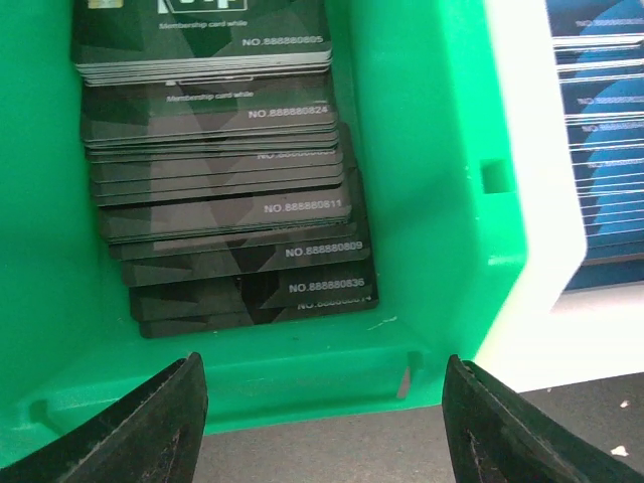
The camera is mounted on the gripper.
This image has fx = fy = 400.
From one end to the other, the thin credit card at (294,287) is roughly 8.6 cm.
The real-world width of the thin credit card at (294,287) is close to 1.2 cm.
